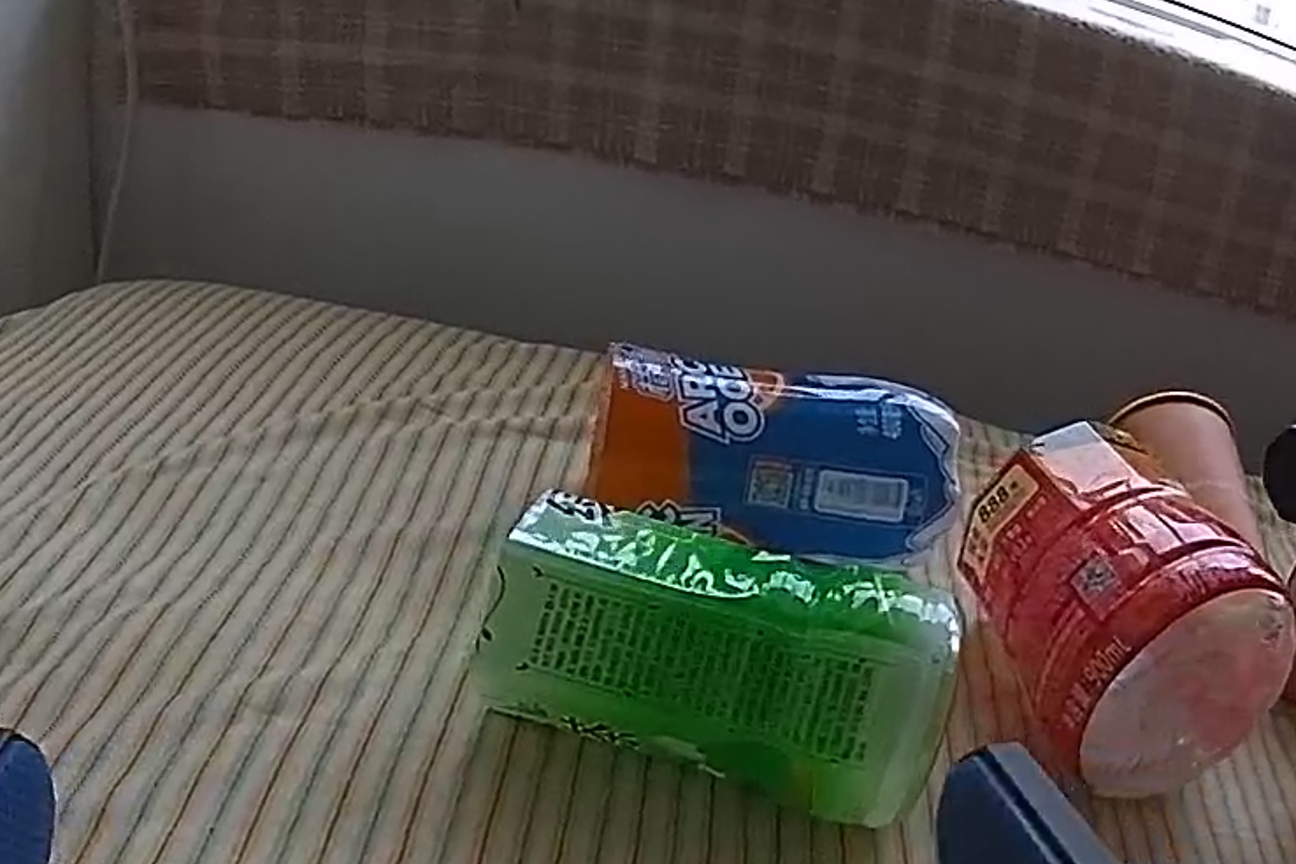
[request] Estimate how far from the lens the green bottle located at (798,680) is. Tell me briefly.
[reply] Close to 242 mm.
[request] Not the length, the width: how wide is the green bottle located at (798,680)? Tell me briefly.
[reply] About 55 mm.
